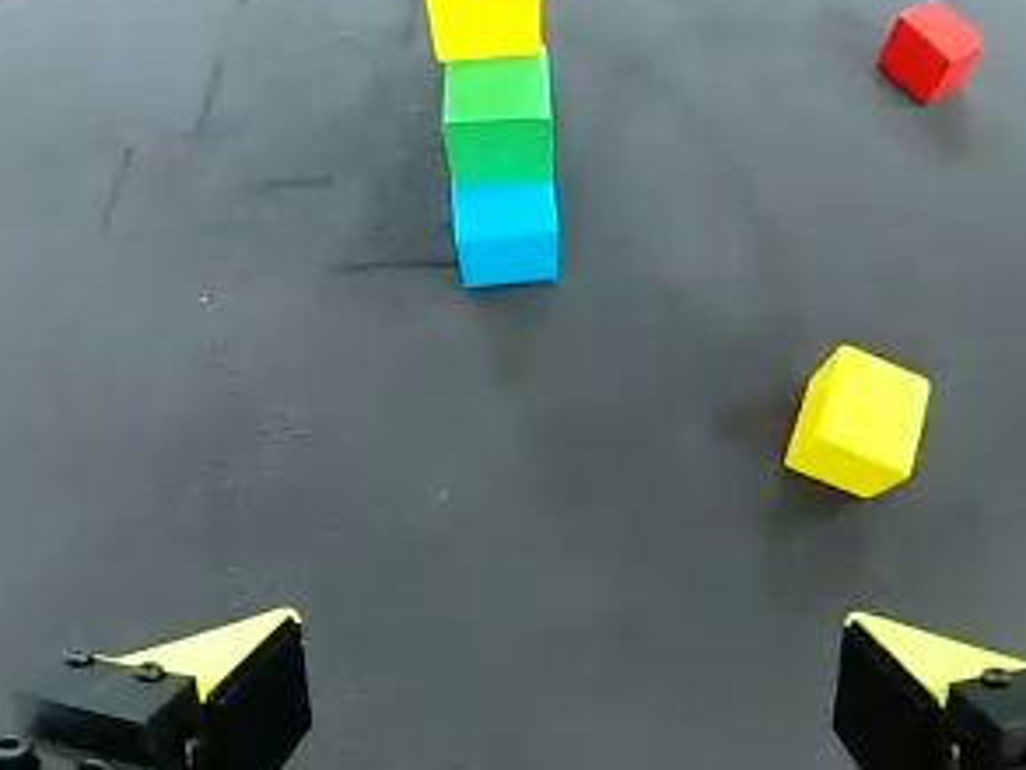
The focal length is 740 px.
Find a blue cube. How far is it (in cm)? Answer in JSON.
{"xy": [502, 218], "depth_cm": 21.3}
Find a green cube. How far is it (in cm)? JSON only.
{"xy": [491, 96], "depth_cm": 19.2}
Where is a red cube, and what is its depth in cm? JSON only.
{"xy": [929, 57], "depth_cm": 25.8}
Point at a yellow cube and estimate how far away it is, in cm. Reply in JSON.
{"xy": [859, 428], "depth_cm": 19.2}
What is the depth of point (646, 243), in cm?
24.6
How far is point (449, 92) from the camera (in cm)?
19.3
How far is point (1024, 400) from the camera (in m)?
0.23
